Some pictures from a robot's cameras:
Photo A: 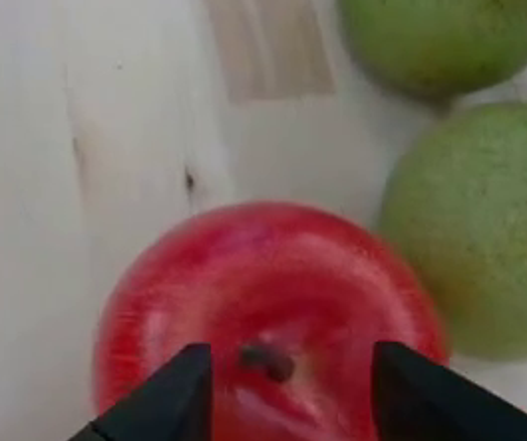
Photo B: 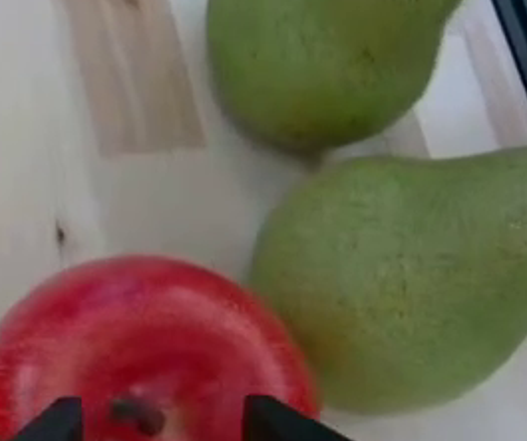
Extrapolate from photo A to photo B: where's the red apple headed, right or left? left
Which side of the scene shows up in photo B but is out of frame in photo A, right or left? right
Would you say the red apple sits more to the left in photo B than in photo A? yes
